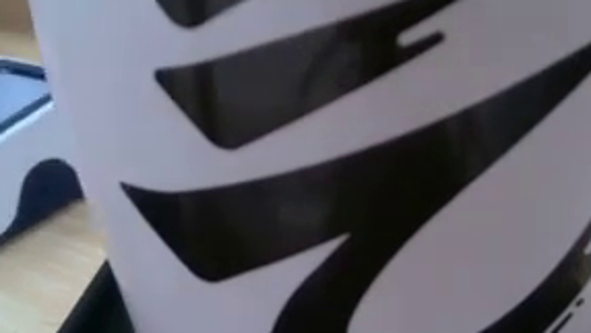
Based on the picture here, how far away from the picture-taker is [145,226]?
6.7 cm

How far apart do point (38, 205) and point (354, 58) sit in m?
0.376

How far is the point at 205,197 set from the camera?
0.062 metres

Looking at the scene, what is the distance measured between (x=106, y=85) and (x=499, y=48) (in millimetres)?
34

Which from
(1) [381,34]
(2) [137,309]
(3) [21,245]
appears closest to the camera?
(1) [381,34]

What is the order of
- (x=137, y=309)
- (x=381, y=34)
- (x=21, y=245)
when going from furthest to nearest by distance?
(x=21, y=245) > (x=137, y=309) > (x=381, y=34)

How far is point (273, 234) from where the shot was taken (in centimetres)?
6.1

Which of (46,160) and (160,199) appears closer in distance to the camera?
(160,199)

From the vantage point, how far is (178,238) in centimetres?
6.5

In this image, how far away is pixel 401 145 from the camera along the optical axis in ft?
0.183

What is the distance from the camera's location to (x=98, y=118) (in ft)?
0.211

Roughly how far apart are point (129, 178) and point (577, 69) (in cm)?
4.1

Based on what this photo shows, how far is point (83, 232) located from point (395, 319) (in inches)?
14.05

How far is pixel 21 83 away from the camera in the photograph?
16.35 inches

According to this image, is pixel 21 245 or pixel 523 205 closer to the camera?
pixel 523 205

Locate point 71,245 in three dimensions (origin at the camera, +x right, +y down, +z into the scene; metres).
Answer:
(-0.128, 0.045, 0.383)

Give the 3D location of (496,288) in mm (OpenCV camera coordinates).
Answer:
(19, 12, 63)

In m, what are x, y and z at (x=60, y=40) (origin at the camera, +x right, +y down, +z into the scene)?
(-0.021, -0.011, 0.064)

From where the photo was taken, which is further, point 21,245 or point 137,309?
point 21,245

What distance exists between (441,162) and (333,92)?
11 mm

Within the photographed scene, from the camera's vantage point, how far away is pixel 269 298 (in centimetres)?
6.5

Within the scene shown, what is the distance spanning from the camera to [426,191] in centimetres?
5.8

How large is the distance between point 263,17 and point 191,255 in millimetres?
25
